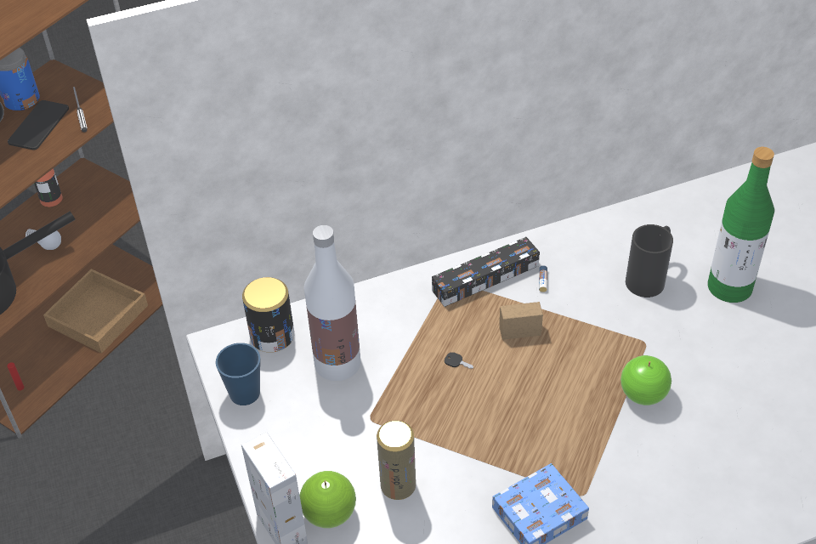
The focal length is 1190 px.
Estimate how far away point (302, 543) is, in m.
1.71
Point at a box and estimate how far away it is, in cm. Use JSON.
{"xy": [274, 490], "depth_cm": 158.0}
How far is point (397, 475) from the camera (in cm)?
171.0
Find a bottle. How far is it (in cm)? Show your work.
Position in the image: (743, 234)
Opposite edges: (723, 218), (769, 230)
Size in the image = sqrt((769 - 723)**2 + (230 - 218)**2) = 48 px
Real size ~ 7.4 cm
Depth = focal length * real size / size in the image = 1190 * 7.4 / 48 = 183.5 cm
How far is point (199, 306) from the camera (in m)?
2.33
